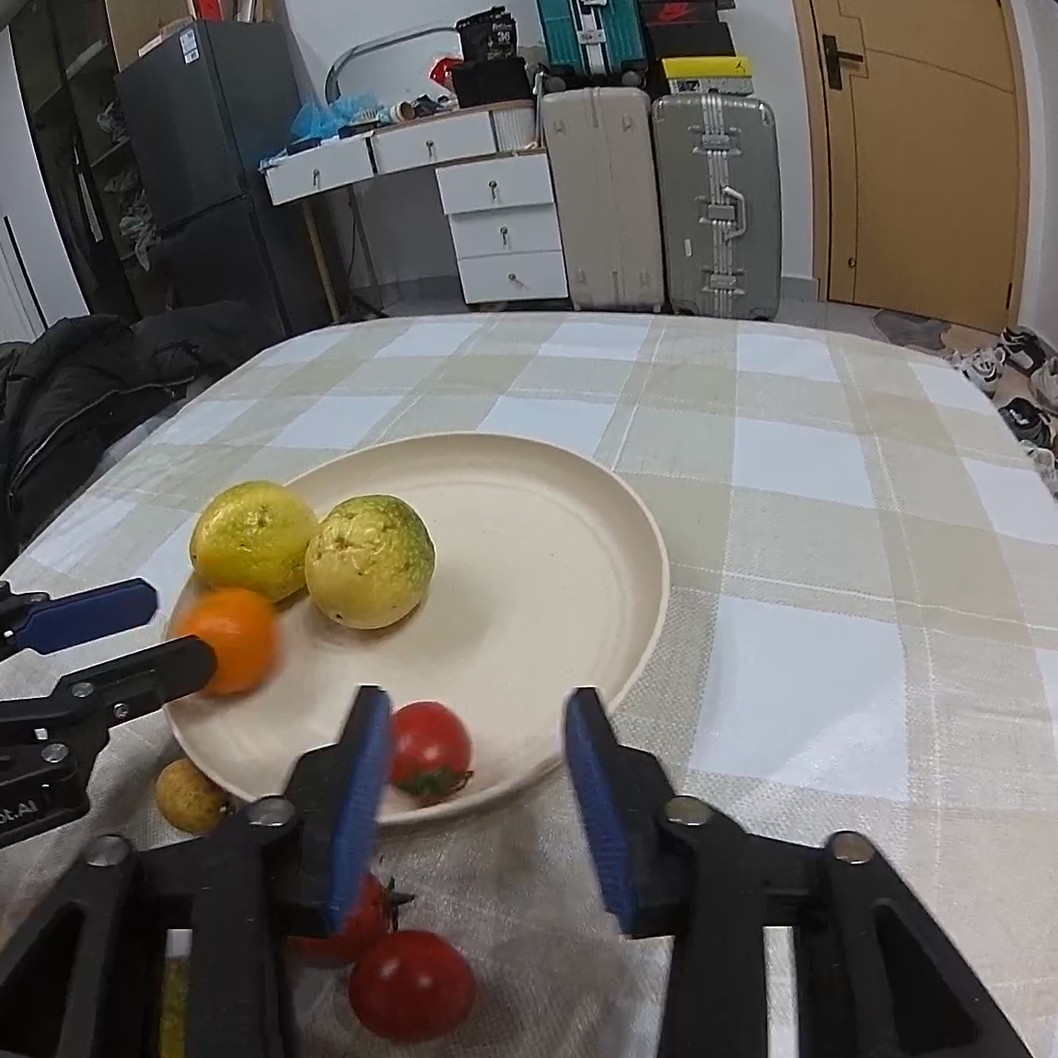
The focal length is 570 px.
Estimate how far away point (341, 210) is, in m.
2.125
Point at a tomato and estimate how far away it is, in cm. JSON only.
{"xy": [412, 988], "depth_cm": 9.9}
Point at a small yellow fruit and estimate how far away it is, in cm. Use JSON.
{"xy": [191, 801], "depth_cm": 15.1}
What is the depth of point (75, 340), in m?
0.663
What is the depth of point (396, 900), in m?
0.134
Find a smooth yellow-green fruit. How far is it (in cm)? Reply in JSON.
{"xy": [370, 556], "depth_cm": 18.5}
